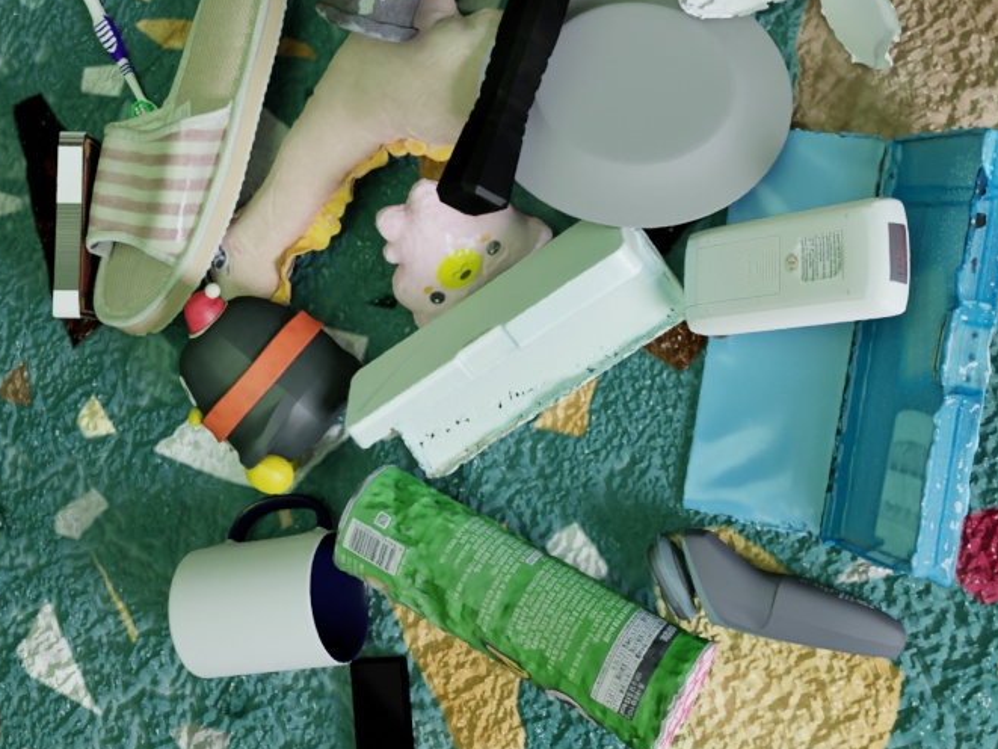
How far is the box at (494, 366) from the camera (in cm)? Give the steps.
Opposite edges: (358, 446), (657, 248)
True span across the view ≈ 21.0 cm
Span in the image = sqrt((657 - 358)^2 + (446 - 248)^2) = 359 px
Focal length ≈ 1390 px
Depth = focal length * true span / span in the image = 1390 * 21.0 / 359 = 81.3 cm
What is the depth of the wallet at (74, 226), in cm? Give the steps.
Opposite edges: (76, 132), (72, 321)
True span across the view ≈ 12.8 cm
Span in the image = sqrt((76 - 72)^2 + (321 - 132)^2) = 189 px
Depth = focal length * true span / span in the image = 1390 * 12.8 / 189 = 94.1 cm
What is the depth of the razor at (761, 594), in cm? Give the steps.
Opposite edges: (651, 568), (902, 624)
True span across the view ≈ 14.1 cm
Span in the image = sqrt((902 - 651)^2 + (624 - 568)^2) = 257 px
Depth = focal length * true span / span in the image = 1390 * 14.1 / 257 = 76.3 cm
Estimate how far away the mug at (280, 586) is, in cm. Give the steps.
Opposite edges: (168, 595), (368, 595)
True span across the view ≈ 12.4 cm
Span in the image = 368 - 168 = 200 px
Depth = focal length * true span / span in the image = 1390 * 12.4 / 200 = 86.2 cm
